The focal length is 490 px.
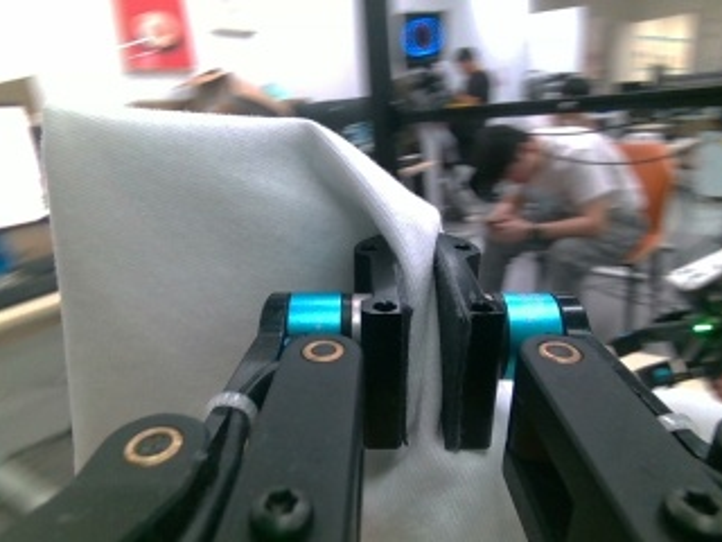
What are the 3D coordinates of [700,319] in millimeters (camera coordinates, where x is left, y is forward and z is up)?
(-354, 501, -51)

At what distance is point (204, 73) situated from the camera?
3.22 m

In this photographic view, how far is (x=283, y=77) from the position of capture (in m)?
3.73

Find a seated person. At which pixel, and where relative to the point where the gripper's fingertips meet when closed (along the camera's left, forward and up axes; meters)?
[553,204], offset (-0.770, 1.856, 0.271)

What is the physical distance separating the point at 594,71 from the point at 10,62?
175.84 inches

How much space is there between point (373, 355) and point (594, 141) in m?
1.91

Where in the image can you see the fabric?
[206, 258]

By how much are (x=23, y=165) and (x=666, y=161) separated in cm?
235.1

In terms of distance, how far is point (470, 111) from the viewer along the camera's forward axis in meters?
1.38

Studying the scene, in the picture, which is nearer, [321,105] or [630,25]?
[321,105]

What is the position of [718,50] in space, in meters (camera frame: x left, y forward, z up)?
(-2.944, 3.950, 1.811)

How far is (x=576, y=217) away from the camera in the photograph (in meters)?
1.81

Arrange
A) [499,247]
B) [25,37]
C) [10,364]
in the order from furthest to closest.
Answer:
[25,37] > [499,247] > [10,364]

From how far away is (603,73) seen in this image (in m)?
4.43

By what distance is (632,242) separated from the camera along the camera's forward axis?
6.165ft

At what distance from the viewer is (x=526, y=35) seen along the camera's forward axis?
178.60 inches

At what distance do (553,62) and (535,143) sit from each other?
3.29 meters

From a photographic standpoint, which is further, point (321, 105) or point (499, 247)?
point (321, 105)

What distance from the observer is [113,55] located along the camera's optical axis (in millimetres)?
2919
